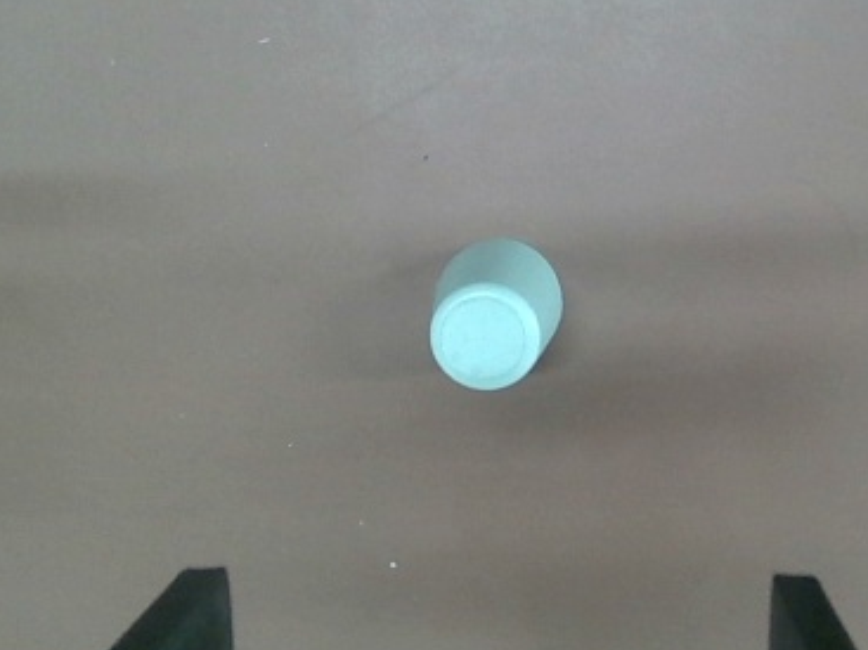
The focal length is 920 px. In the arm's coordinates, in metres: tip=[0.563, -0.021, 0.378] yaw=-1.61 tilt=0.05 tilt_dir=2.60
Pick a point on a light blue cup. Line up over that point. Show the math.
Light blue cup: pixel (500, 301)
Going straight down, the gripper lands at: (560, 264)
Offset right in the image ≈ -0.027 m
Offset up in the image ≈ -0.002 m
Image right, in the arm's axes = (cos(yaw), sin(yaw)) = (cos(-1.61), sin(-1.61)) = (-0.039, -0.999)
Image up, in the arm's axes = (-sin(yaw), cos(yaw)) = (0.999, -0.039)
Move = offset right · image right + offset up · image up = -0.027 · (-0.039, -0.999) + (-0.002) · (0.999, -0.039) = (-0.001, 0.027) m
Goal = tip + move = (0.563, -0.021) + (-0.001, 0.027) = (0.562, 0.006) m
Distance to move = √((-0.001)² + 0.027²) = 0.027 m
Lined up already (within 0.02 m)? 0.027 ≥ 0.02, so no
